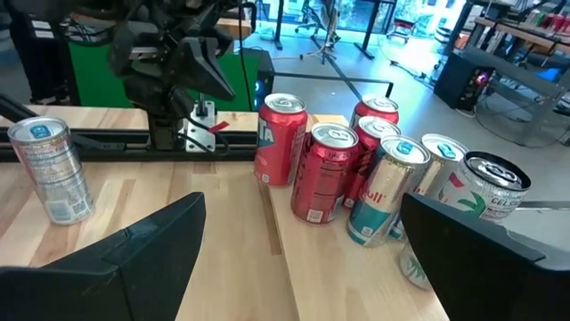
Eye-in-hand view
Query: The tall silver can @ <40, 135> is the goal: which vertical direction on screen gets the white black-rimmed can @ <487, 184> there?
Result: up
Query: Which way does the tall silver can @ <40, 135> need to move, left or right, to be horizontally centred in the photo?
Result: right
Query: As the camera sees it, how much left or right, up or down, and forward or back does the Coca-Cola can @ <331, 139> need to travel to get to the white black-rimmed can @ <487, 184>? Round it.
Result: right: 11 cm, then down: 4 cm, then back: 8 cm
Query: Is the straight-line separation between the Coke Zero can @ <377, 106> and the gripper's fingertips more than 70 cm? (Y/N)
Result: N
